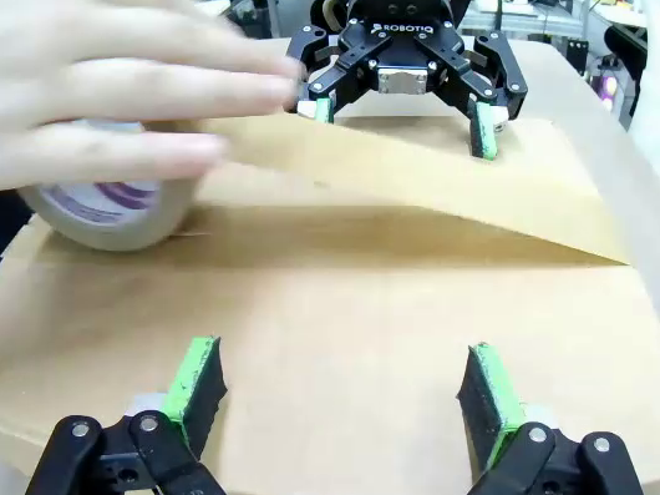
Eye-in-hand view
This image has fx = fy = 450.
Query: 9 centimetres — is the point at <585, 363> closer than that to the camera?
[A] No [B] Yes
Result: A
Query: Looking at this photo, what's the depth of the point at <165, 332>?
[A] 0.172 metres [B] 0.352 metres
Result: A
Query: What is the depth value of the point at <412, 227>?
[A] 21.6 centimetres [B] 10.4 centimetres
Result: A
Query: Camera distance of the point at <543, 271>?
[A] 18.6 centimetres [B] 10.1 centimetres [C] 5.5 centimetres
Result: A
